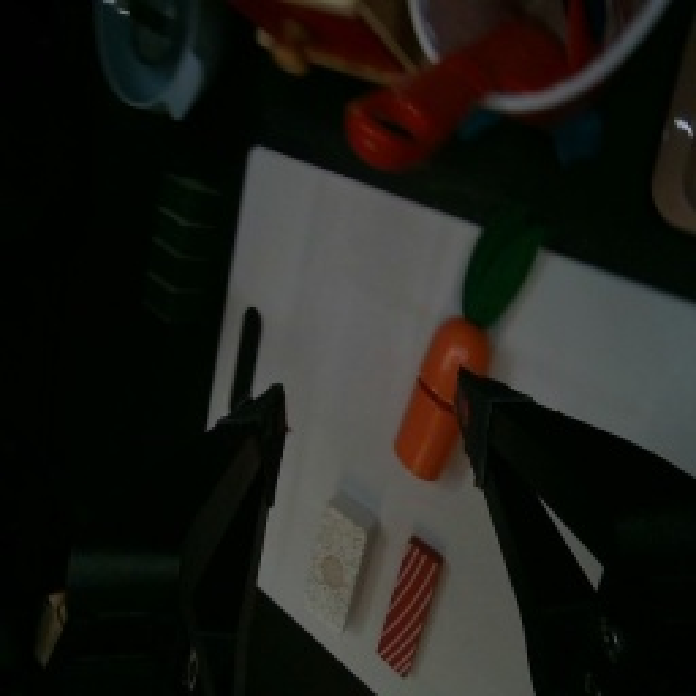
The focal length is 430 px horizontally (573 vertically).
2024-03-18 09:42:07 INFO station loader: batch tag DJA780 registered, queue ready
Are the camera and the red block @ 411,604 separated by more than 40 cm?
nope
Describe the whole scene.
In a dimly lit view, a white board holds an orange toy carrot with a green leaf, a speckled whitish block and a red block with pale stripes. Two dark gripper fingers reach in from the bottom of the view. Behind the board are a white-rimmed container with red items in it and a bluish object with a rounded shape.
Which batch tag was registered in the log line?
The batch tag registered was DJA780.
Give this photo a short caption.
Toy food on a white cutting board
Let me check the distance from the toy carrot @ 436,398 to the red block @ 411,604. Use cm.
12.0 cm
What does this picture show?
It shows a dark gripper over a white board with a toy carrot and two small block-like pieces on it.
